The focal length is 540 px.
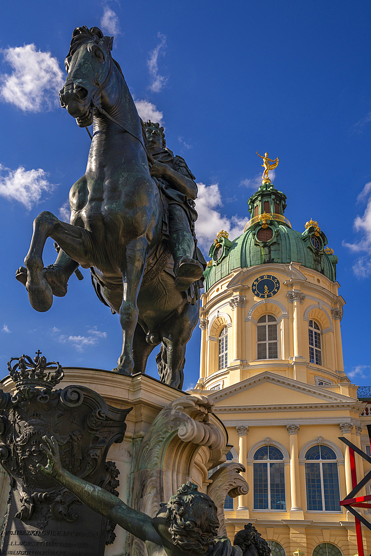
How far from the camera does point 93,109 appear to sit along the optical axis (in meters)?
4.30

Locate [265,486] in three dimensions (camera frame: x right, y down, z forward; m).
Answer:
(4.80, 12.61, 32.62)

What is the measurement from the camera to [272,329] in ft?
135

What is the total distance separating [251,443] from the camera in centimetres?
3381

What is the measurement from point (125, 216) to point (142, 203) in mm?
187

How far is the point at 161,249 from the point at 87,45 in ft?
5.95

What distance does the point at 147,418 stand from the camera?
387cm

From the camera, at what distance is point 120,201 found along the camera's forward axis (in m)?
4.36

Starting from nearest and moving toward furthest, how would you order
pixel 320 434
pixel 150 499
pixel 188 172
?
1. pixel 150 499
2. pixel 188 172
3. pixel 320 434

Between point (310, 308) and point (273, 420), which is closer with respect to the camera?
point (273, 420)

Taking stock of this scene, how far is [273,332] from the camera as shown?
135ft

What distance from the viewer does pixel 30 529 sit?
3.24 metres

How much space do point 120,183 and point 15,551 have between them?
272cm

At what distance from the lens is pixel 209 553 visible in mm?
2402

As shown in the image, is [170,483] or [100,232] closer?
[170,483]

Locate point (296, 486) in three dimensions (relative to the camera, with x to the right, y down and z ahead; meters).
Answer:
(6.55, 12.26, 31.80)

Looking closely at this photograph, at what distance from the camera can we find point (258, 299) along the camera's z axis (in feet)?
136

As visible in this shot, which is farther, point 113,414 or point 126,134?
point 126,134

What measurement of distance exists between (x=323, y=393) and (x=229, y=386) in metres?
5.95

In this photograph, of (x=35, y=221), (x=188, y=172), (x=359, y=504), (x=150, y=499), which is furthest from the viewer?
(x=359, y=504)

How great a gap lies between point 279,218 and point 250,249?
21.2 feet

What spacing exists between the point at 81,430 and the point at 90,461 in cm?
20

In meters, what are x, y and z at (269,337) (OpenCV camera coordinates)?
(6.38, 4.54, 41.03)
